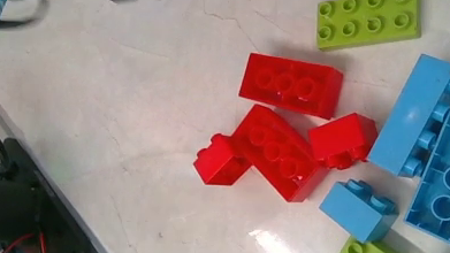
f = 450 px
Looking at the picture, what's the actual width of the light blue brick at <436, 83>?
roughly 2.8 centimetres
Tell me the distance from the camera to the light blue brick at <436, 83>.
roughly 23.1 centimetres
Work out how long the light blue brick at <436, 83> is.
roughly 6.3 centimetres
